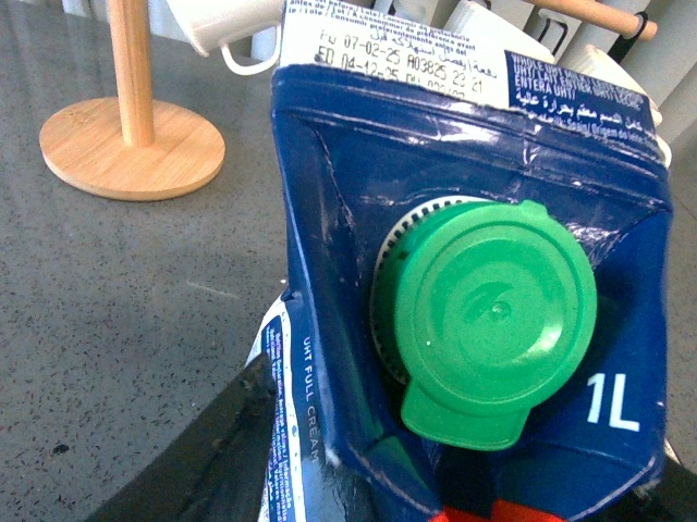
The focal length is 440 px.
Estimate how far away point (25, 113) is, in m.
0.34
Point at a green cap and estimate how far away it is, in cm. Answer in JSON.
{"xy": [485, 299], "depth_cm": 6.9}
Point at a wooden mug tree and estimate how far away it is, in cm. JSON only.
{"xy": [132, 147], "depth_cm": 32.5}
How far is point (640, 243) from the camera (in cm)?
8.0
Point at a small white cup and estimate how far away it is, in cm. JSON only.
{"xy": [211, 24], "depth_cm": 25.7}
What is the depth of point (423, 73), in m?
0.08
